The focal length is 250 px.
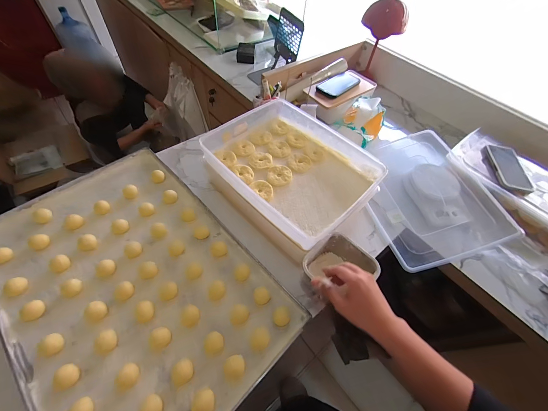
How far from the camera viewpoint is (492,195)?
599mm

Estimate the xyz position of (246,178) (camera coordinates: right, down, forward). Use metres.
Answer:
(-0.065, -0.063, 0.579)

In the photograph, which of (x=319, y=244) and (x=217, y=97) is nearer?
(x=319, y=244)

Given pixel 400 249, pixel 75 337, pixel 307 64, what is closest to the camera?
pixel 75 337

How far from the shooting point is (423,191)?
654 mm

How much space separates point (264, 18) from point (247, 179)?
35.19 inches

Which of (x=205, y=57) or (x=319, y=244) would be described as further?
(x=205, y=57)

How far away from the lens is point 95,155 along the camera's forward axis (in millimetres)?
1649

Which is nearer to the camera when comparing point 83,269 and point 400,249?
point 83,269

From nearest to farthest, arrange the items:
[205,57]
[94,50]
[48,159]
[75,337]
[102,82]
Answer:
[75,337], [205,57], [102,82], [48,159], [94,50]

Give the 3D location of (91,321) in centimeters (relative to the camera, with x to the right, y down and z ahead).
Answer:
(-32.7, 20.9, 44.2)

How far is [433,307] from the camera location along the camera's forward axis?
834 mm

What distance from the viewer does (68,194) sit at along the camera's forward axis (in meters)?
0.581

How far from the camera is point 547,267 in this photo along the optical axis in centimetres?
55.6

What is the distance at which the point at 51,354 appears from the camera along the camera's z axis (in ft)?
1.341

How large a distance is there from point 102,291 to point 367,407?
1.150 m

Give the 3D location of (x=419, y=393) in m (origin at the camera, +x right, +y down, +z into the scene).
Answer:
(0.193, 0.249, 0.326)

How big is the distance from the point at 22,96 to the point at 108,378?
2.245m

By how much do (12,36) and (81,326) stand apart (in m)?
2.115

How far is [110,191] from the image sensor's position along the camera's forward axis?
59.4 centimetres

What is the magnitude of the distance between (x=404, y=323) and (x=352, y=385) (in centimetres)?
96.6

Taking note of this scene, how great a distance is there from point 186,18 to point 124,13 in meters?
0.310

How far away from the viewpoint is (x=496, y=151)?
2.246 ft
